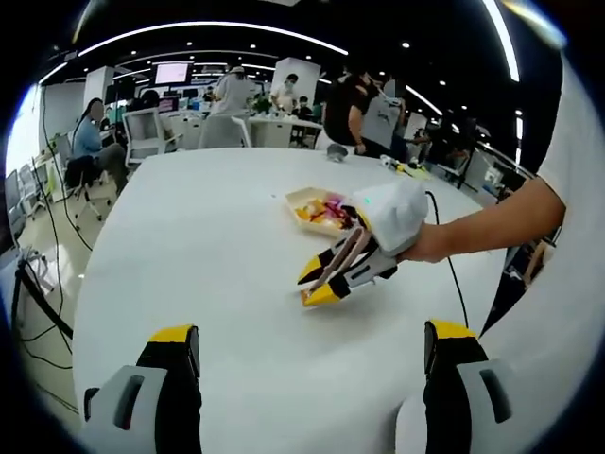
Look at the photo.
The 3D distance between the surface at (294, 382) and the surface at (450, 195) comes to 153cm.
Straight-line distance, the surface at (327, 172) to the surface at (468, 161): 183cm.
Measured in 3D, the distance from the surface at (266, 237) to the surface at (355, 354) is 27cm.
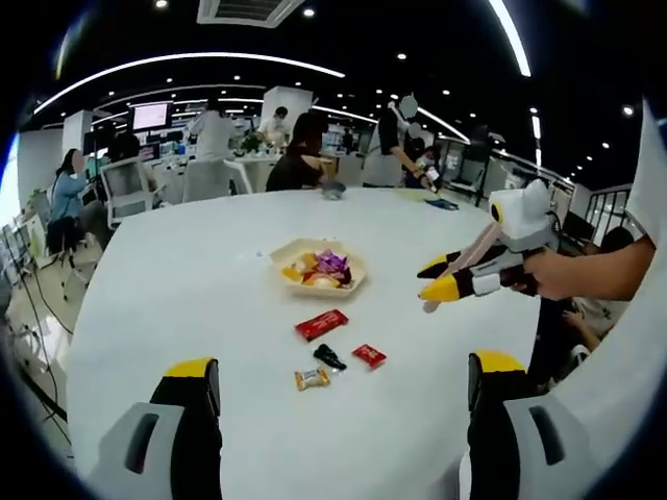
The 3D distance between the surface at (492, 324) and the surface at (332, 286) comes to 35cm.
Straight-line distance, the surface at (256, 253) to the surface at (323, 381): 36cm.
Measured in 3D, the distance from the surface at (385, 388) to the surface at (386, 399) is 2cm.
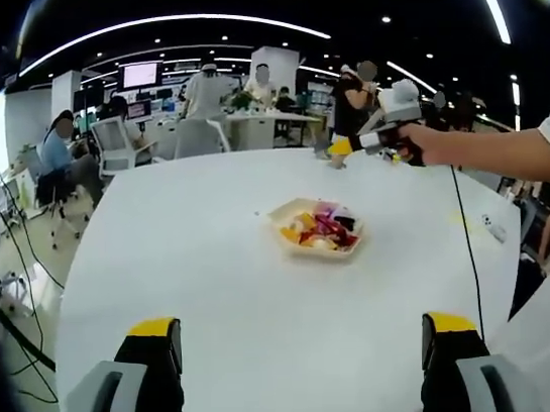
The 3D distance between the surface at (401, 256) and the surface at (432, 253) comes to 10cm.
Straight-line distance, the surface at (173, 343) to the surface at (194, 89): 226cm.
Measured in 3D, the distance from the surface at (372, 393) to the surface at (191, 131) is 161cm.
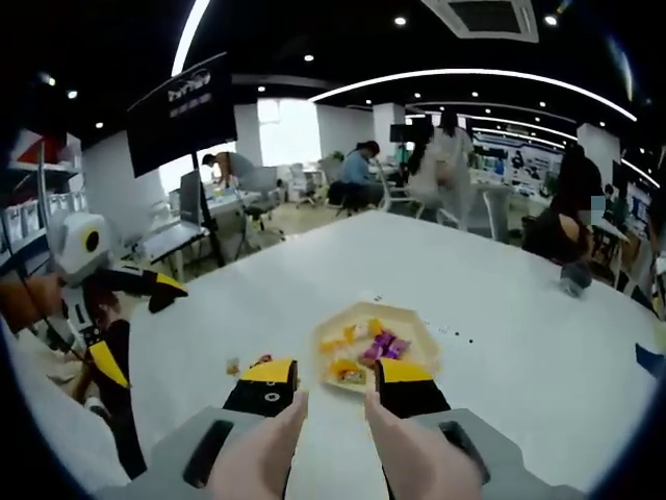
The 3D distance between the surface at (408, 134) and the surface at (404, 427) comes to 402cm.
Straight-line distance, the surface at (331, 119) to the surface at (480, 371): 643cm.
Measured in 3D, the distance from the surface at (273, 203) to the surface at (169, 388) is 257cm.
